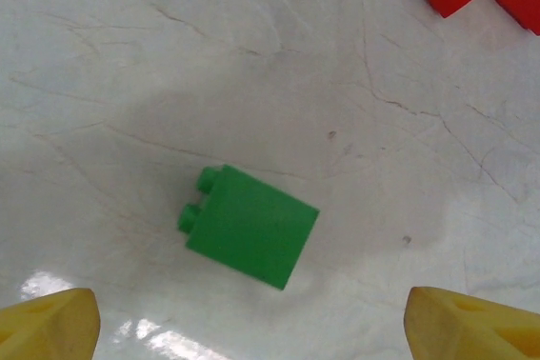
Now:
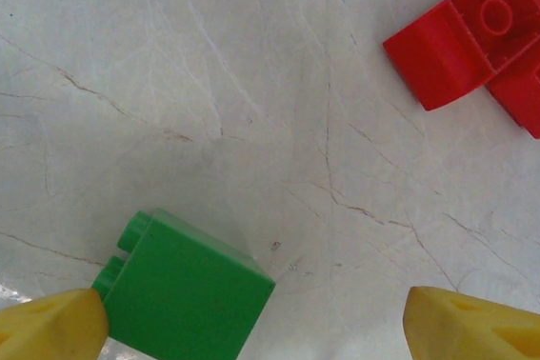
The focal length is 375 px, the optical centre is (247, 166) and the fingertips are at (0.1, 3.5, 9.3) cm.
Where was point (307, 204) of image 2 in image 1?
[353, 100]
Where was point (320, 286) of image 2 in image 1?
[370, 165]
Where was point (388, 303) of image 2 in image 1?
[425, 178]
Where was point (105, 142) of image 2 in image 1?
[193, 59]
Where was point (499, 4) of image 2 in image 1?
out of view
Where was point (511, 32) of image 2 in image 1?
out of view
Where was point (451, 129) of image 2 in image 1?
[466, 34]
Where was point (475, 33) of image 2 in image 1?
out of view
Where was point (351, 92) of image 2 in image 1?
[381, 9]
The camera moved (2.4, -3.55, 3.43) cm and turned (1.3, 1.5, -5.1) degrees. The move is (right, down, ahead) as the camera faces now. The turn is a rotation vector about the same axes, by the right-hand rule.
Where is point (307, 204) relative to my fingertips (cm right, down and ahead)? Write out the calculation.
Same point in image 1: (353, 100)
Lens distortion: small
With the camera's turn undone = (353, 100) rotated by (-1.3, -1.5, 5.1) degrees = (347, 118)
Shift in y = 118 - 204 = -86 px
Pixels from centre = 118 - 166 = -48 px
Depth = (focal length × move down - pixels from centre × move ahead) / shift = (375 × (-3.55) - (-48) × 3.43) / (-86) = (-1331.25 - (-164.64)) / (-86) = -1166.61 / (-86) = 13.6 cm
Right of the camera = (x - centre x) × depth / focal length = (307 - 247) × 13.6 / 375 = 2.2 cm
Down from the camera = (y - centre y) × depth / focal length = (204 - 166) × 13.6 / 375 = 1.4 cm
From the fingertips = (right, down, depth) - fingertips = (2.2, 1.4, 13.6) - (0.1, 3.5, 9.3) = (2.1, -2.1, 4.3) cm
Between the fingers? no
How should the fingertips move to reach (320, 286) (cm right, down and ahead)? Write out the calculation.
Same point in image 1: (370, 165)
Lens distortion: small
With the camera's turn undone = (370, 165) rotated by (-1.3, -1.5, 5.1) degrees = (359, 184)
Shift in y = 184 - 286 = -102 px
Pixels from centre = 184 - 166 = 18 px
Depth = (focal length × move down - pixels from centre × move ahead) / shift = (375 × (-3.55) - 18 × 3.43) / (-102) = (-1331.25 - 61.74) / (-102) = -1392.99 / (-102) = 13.7 cm
Right of the camera = (x - centre x) × depth / focal length = (320 - 247) × 13.7 / 375 = 2.7 cm
Down from the camera = (y - centre y) × depth / focal length = (286 - 166) × 13.7 / 375 = 4.4 cm
From the fingertips = (right, down, depth) - fingertips = (2.7, 4.4, 13.7) - (0.1, 3.5, 9.3) = (2.6, 0.9, 4.4) cm
Between the fingers? no
